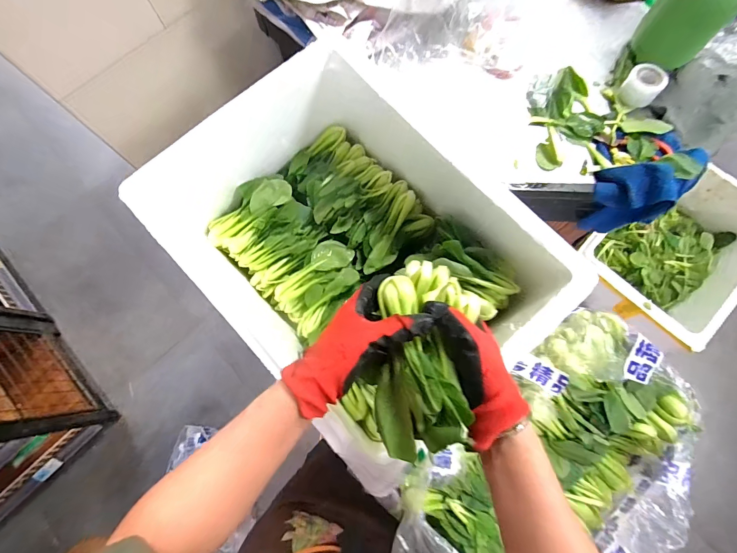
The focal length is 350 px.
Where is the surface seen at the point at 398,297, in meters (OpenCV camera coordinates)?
(0.030, 0.022, 0.361)

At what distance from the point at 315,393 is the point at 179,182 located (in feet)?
1.579

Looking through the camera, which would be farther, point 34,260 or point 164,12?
point 34,260

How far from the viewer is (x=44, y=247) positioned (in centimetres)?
149.3

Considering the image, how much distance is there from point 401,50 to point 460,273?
51.7 centimetres

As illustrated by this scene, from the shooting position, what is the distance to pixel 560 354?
587 millimetres

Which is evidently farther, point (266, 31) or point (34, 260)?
point (34, 260)

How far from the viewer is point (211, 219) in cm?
70.9

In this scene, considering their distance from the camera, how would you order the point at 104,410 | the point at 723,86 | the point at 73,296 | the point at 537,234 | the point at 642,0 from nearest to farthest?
1. the point at 537,234
2. the point at 723,86
3. the point at 642,0
4. the point at 104,410
5. the point at 73,296

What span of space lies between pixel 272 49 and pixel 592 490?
1.194 metres

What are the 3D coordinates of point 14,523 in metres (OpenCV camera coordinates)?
(-1.213, 0.845, 1.205)

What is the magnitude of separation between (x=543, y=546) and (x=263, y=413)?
270mm

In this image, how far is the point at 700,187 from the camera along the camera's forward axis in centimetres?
134.1

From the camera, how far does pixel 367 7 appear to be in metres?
0.751

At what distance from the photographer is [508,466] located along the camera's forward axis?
1.037ft

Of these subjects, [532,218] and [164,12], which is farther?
[164,12]

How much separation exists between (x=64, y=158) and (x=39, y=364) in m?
0.940

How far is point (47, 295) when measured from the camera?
1429 mm

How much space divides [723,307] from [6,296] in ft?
8.173

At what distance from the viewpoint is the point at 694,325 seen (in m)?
1.157

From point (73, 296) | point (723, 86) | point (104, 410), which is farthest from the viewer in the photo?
point (73, 296)

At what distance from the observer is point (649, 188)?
0.621 metres

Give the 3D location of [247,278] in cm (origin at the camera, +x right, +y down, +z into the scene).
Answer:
(-24.6, 0.3, 71.6)
